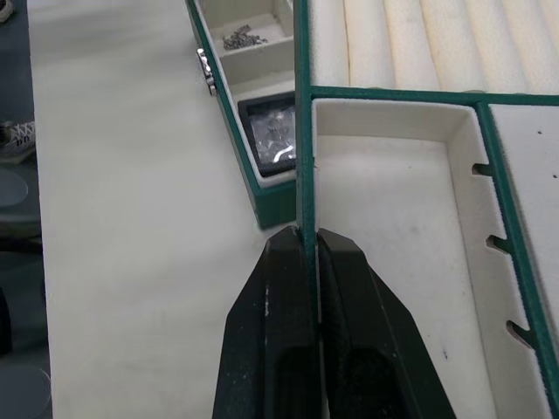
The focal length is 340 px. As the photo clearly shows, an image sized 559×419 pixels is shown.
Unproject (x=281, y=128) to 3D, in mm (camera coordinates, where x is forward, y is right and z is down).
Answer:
(242, 2, -56)

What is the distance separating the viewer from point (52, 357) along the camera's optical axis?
0.223 metres

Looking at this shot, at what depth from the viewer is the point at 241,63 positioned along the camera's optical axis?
0.884 ft

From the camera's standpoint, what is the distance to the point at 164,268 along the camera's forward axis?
24.5cm

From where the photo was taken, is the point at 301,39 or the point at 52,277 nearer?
the point at 301,39

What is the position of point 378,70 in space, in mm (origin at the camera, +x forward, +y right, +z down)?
(117, 35, -48)

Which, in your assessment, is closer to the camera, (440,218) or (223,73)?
(440,218)

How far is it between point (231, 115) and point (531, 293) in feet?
0.577

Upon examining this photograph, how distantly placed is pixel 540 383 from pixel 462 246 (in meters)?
0.042

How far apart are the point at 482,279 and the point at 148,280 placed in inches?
8.25

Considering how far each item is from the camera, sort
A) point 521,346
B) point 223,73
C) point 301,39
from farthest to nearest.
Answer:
1. point 223,73
2. point 301,39
3. point 521,346

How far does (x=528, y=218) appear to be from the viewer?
0.319ft

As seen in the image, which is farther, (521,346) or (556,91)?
(556,91)

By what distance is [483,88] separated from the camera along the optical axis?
11.9cm

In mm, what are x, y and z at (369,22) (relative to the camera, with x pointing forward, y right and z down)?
(126, 34, -70)

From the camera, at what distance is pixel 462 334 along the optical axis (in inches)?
4.00

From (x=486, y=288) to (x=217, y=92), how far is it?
0.648 ft

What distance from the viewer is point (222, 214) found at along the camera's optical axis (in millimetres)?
260

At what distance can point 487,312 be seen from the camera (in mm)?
100

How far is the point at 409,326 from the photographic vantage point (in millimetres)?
64

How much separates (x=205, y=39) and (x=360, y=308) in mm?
232

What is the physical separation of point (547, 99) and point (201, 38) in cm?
21.2

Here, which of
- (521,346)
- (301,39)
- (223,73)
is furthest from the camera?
(223,73)
